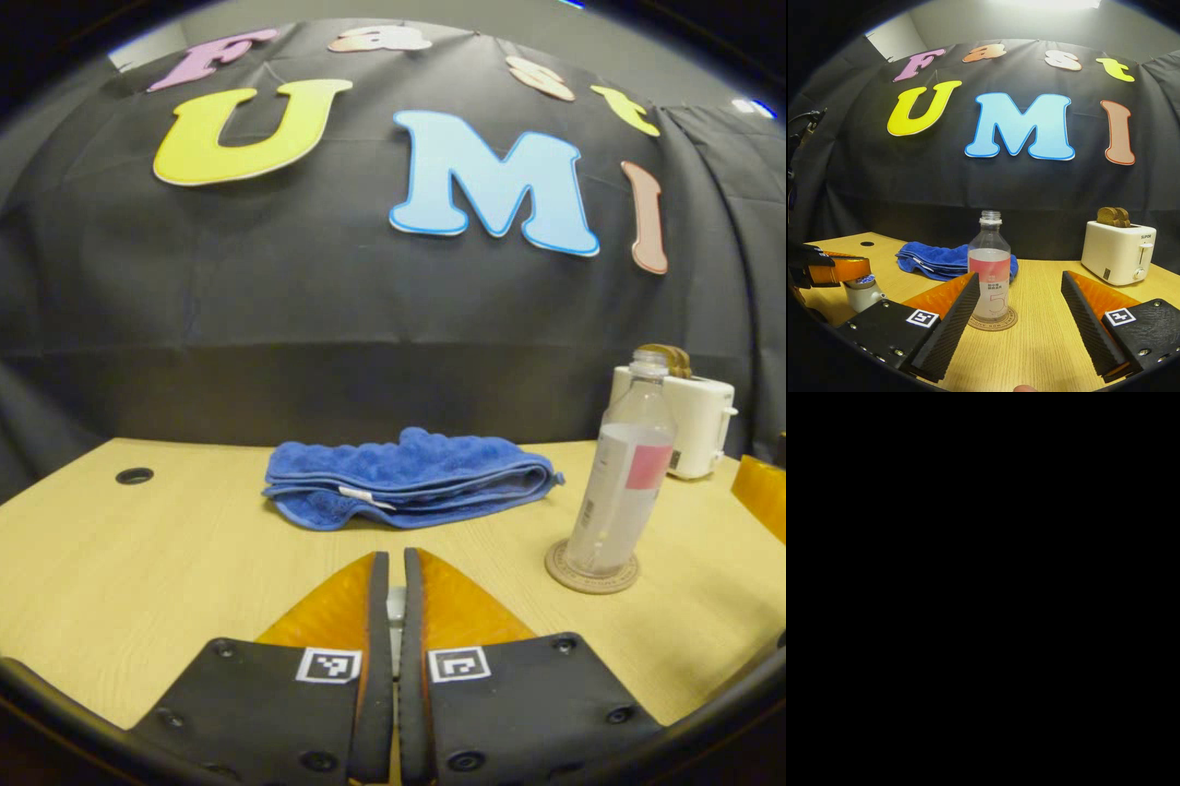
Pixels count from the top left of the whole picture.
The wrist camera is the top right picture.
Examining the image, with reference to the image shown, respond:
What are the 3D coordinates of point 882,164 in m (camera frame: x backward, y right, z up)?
(-0.617, -0.421, 0.142)

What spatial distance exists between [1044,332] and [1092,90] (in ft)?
2.90

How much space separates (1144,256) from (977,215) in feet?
1.62

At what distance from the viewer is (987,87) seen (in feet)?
1.90

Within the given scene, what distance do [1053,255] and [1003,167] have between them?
1.208 feet

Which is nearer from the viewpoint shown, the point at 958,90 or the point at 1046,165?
the point at 1046,165

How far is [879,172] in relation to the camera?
0.61m

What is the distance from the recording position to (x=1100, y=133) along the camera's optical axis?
19.06 inches

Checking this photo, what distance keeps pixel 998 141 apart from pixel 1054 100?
0.929ft

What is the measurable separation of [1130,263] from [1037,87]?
0.73 m

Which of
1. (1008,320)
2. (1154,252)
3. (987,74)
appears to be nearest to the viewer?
(1008,320)

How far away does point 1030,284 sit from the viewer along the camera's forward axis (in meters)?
0.36

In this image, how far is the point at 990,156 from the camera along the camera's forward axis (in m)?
0.55

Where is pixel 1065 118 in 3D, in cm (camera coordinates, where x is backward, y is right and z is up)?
(-50.8, 26.7, 31.1)

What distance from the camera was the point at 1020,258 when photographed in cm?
54.1

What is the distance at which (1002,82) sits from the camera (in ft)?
1.87

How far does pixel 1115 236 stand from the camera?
300 mm

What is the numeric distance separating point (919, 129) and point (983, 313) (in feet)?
2.21

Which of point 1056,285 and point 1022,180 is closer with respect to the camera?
point 1056,285

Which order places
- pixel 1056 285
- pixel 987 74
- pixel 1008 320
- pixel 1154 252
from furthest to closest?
pixel 987 74 > pixel 1154 252 > pixel 1056 285 > pixel 1008 320

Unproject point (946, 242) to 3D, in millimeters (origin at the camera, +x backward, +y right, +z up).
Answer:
(-587, -136, -183)

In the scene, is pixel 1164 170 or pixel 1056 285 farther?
pixel 1164 170

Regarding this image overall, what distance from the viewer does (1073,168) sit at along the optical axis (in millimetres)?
499
